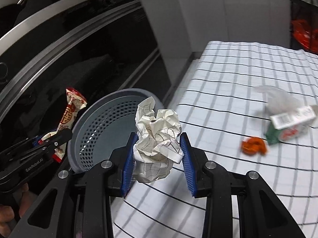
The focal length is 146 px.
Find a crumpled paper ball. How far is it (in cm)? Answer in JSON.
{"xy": [157, 139], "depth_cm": 10.8}
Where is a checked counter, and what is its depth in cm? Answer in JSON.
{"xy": [252, 70], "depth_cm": 32.6}
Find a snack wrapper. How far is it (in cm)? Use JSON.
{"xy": [70, 112], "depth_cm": 18.5}
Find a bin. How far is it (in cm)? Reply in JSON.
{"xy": [101, 132], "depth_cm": 43.0}
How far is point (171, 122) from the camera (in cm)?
11.7
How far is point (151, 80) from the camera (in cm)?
76.1
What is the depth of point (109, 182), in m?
0.06
